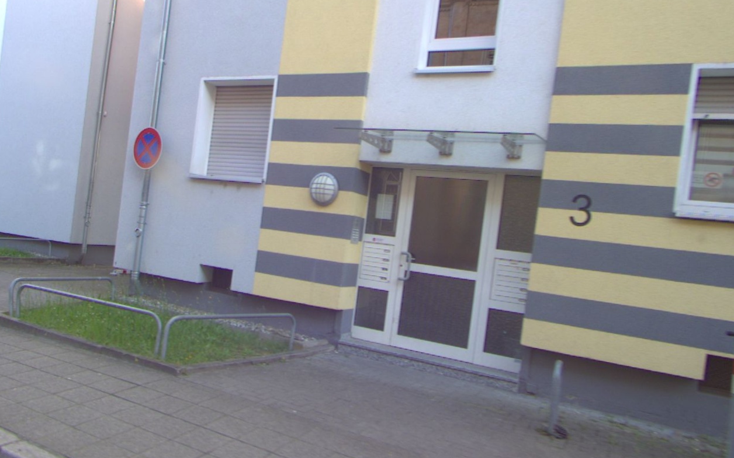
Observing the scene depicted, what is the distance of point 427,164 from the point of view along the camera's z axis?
670cm

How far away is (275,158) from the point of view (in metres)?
7.42

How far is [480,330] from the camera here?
266 inches

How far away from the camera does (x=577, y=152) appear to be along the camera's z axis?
6044 millimetres

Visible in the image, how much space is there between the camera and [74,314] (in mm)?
6047

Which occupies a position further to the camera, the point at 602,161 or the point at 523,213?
the point at 523,213

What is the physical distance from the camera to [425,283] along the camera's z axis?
23.1ft

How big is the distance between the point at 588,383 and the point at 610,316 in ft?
2.30

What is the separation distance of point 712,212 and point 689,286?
30.3 inches

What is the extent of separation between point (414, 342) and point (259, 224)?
8.00 feet

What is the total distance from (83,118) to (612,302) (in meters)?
11.3

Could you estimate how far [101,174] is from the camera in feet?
42.8

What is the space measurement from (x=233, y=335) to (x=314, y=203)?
6.02ft

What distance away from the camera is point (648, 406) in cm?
581

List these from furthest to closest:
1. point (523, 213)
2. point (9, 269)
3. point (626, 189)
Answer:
1. point (9, 269)
2. point (523, 213)
3. point (626, 189)

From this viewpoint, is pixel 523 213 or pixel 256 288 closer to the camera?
pixel 523 213

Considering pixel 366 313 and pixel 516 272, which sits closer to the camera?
pixel 516 272

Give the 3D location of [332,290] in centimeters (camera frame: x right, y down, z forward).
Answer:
(-43, 72, 699)

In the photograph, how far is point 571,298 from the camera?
5.99 m

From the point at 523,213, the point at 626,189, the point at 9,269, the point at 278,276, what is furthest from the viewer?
the point at 9,269

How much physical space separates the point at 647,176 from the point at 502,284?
177 centimetres

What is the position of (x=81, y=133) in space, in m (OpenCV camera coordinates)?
(-6.42, -2.07, 12.39)

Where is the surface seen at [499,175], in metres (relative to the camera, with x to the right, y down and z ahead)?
(1.48, -0.58, 6.79)
